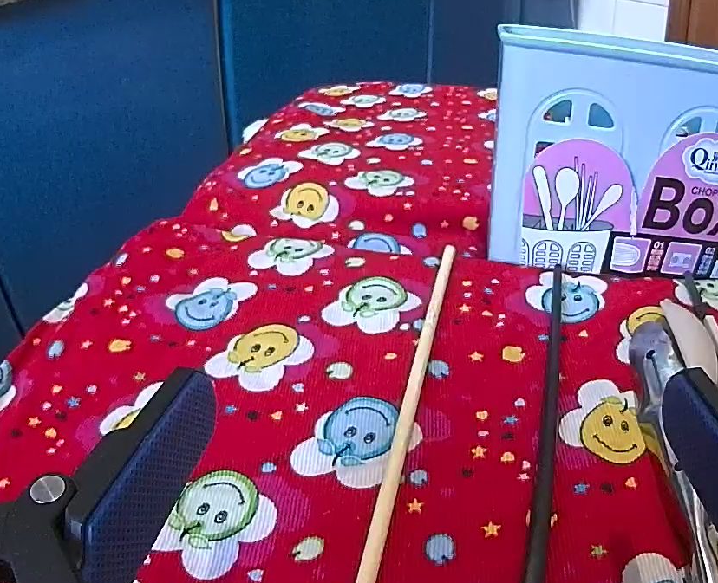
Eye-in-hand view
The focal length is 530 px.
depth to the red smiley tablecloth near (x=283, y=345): 21.1cm
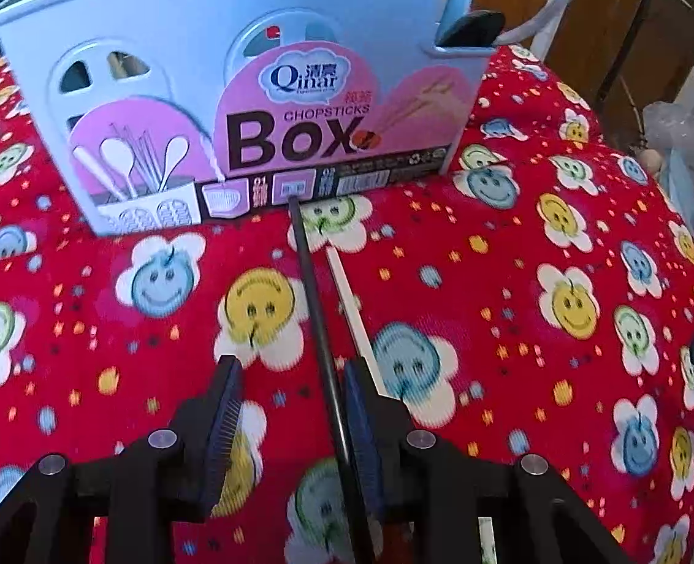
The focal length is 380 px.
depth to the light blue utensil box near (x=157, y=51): 8.5cm
